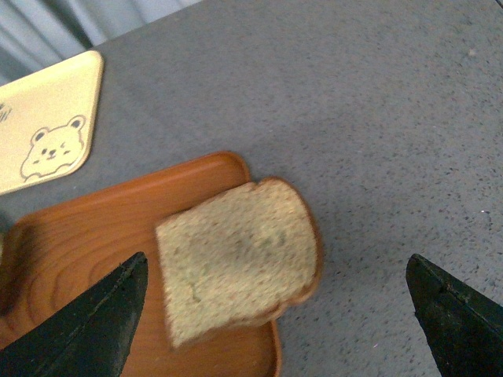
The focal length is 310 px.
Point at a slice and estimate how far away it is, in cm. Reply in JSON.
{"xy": [240, 254], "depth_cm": 25.6}
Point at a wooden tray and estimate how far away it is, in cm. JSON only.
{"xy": [61, 247], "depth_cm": 34.7}
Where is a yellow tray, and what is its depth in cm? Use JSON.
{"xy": [48, 107], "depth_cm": 47.6}
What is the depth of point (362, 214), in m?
0.266
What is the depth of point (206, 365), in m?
0.256
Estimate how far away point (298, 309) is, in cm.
25.5
